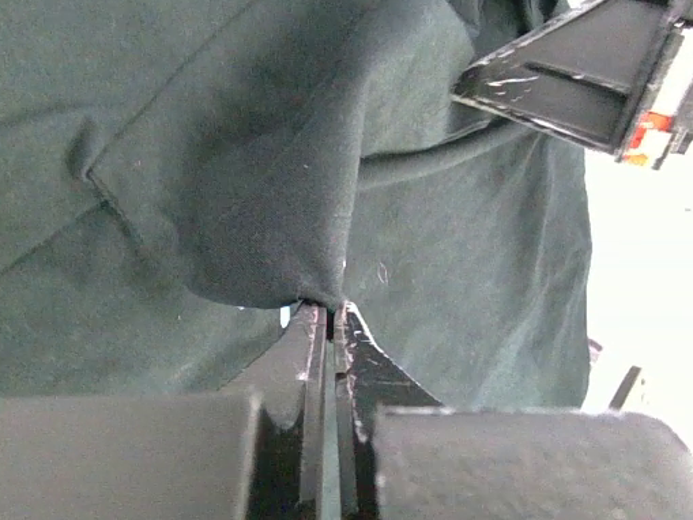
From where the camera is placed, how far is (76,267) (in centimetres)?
15.6

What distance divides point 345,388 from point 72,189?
0.365 feet

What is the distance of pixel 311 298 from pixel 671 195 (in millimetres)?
495

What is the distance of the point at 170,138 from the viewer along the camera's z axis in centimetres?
17.0

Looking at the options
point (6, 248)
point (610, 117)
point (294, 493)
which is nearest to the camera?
point (294, 493)

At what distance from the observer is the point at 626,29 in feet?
0.660

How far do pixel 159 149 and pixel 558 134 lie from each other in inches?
6.40

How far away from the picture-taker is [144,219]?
0.544 ft

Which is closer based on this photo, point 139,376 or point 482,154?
point 139,376

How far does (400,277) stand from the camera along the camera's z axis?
0.838ft

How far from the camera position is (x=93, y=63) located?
0.152 metres

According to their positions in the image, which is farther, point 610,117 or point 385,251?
point 385,251

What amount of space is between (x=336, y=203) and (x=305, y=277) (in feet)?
0.093

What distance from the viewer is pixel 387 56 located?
19.9cm

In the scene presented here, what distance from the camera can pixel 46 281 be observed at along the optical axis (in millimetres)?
151

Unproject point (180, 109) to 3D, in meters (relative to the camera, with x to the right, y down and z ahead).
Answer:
(-0.054, -0.049, 0.171)

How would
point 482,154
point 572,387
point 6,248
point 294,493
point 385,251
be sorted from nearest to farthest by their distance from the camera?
1. point 294,493
2. point 6,248
3. point 385,251
4. point 482,154
5. point 572,387

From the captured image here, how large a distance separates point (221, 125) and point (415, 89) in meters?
0.087

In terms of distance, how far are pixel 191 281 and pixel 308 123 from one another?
0.068m

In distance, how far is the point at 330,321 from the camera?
12.8 cm

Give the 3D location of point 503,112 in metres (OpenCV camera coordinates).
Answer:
(0.070, -0.067, 0.238)

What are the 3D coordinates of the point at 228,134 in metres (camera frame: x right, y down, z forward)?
(-0.041, -0.044, 0.184)

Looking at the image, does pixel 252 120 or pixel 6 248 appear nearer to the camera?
pixel 6 248
